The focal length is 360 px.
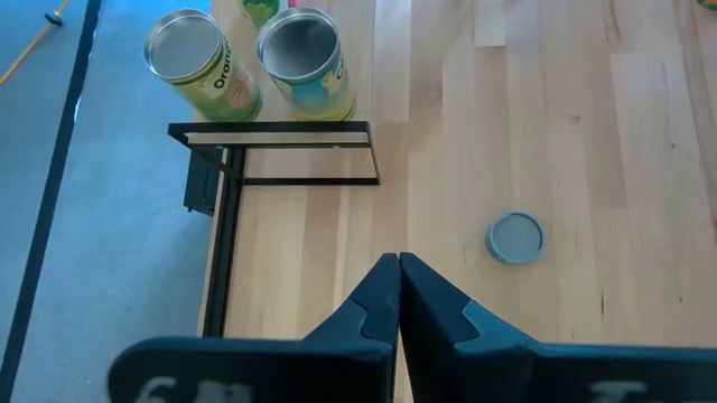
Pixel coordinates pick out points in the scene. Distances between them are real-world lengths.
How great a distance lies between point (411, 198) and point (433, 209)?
3.3cm

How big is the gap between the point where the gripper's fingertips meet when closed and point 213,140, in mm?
324

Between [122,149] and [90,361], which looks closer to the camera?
[90,361]

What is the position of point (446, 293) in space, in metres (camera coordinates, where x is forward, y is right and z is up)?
(0.076, 0.018, -0.019)

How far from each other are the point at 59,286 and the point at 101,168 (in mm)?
501

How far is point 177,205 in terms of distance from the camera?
4.767ft

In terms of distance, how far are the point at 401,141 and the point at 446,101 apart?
9.0 cm

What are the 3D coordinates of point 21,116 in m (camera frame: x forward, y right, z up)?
(1.657, -1.570, 0.409)

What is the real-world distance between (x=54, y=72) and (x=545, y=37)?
2.115 metres

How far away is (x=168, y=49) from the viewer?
311 mm

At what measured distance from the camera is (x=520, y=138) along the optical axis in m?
0.501

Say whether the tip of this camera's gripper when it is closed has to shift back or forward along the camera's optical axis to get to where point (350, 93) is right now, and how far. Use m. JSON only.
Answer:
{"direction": "forward", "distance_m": 0.246}

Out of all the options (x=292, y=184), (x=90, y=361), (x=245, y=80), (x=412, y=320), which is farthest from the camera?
(x=90, y=361)

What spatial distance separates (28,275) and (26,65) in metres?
1.029

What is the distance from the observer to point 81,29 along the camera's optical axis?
1.735 meters

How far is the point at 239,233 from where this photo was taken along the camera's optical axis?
51.4 cm

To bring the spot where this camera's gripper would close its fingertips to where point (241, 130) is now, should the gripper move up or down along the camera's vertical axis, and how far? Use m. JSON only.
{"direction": "up", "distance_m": 0.093}

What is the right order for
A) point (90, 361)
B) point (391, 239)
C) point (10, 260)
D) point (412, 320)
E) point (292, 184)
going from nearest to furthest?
point (412, 320) → point (391, 239) → point (292, 184) → point (90, 361) → point (10, 260)

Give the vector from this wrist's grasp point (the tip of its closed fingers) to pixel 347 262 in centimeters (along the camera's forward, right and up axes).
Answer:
(37.8, -2.9, -5.8)

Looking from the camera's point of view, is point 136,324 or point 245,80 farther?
point 136,324

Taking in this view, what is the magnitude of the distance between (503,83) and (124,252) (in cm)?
151.2

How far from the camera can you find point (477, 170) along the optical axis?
1.631 feet

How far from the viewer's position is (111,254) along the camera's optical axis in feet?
4.719

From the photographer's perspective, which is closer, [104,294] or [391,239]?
[391,239]

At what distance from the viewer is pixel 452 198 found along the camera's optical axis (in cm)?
49.2

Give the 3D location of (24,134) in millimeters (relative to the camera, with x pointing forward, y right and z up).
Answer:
(1632, -1537, 321)

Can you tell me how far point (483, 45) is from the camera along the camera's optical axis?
1.778ft
